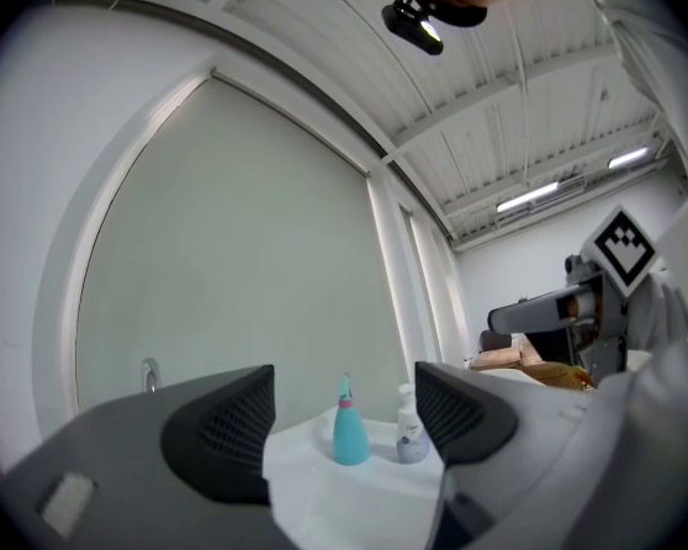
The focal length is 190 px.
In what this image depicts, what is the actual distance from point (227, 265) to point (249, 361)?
1.035 ft

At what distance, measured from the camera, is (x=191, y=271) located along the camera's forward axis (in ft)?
1.507

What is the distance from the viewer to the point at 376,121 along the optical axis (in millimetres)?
1498

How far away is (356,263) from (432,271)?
1.394 metres

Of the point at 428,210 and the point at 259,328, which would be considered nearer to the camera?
the point at 259,328

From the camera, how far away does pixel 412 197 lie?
2.143m

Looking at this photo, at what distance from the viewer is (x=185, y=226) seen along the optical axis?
1.544ft

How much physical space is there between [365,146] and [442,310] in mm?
1871

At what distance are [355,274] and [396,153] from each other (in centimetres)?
143.4

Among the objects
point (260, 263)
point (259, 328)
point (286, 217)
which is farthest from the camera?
point (286, 217)

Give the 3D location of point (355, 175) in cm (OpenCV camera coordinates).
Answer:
(10.3, -88.0, 153.4)

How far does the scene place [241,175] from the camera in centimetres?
67.2

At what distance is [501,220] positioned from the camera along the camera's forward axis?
307.1 centimetres

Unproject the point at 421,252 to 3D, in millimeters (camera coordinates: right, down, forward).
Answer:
(965, -289, 2225)

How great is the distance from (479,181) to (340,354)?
3.123 meters

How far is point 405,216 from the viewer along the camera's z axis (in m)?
2.214

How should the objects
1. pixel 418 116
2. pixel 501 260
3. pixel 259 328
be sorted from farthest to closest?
1. pixel 501 260
2. pixel 418 116
3. pixel 259 328

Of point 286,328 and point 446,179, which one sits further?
point 446,179

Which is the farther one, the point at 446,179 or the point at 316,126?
the point at 446,179

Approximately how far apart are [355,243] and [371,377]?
0.793 m

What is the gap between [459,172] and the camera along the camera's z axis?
2149mm

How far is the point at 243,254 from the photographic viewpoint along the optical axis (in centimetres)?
60.4

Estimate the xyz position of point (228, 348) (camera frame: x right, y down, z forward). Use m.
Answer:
(-0.341, 0.216, 0.478)
